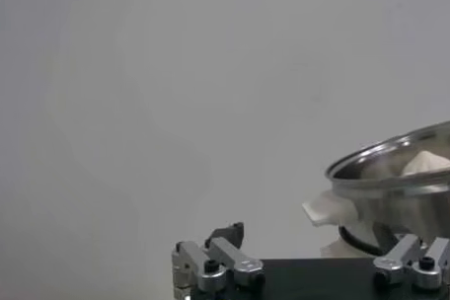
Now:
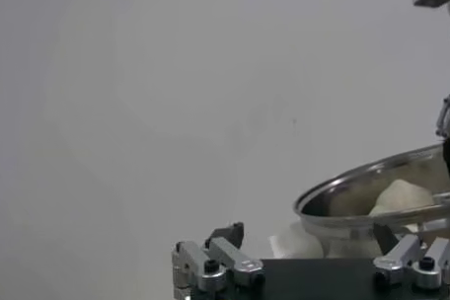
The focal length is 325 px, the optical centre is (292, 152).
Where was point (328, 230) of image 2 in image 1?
[361, 192]
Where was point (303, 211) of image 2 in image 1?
[335, 176]
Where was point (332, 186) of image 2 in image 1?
[361, 156]
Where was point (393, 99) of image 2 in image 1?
[418, 74]
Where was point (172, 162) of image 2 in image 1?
[202, 138]
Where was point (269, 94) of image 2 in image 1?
[295, 71]
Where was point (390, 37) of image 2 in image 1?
[415, 11]
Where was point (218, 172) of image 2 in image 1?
[246, 147]
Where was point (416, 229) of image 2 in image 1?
[447, 188]
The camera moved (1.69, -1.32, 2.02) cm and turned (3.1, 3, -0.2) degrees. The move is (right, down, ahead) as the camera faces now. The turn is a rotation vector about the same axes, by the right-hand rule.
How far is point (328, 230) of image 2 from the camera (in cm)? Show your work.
Match in image 1: (361, 192)
Lens distortion: small
Without the rotation = (361, 192) rotated by (-3.1, -3, 0.2) degrees = (344, 210)
Disparity in y = 210 - 230 = -20 px
Pixels from centre = 210 - 152 = 58 px
Depth = (focal length · move down - pixels from centre · move ahead) / disparity = (325 · (-1.32) - 58 · 2.02) / (-20) = (-429 - 117.16) / (-20) = -546.16 / (-20) = 27.3 cm
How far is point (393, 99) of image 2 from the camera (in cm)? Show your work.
Match in image 1: (418, 74)
Lens distortion: small
Without the rotation = (418, 74) rotated by (-3.1, -3, 0.2) degrees = (398, 94)
Disparity in x = 398 - 393 = 5 px, too small to triangulate
Estimated depth ≈ 68.8 cm
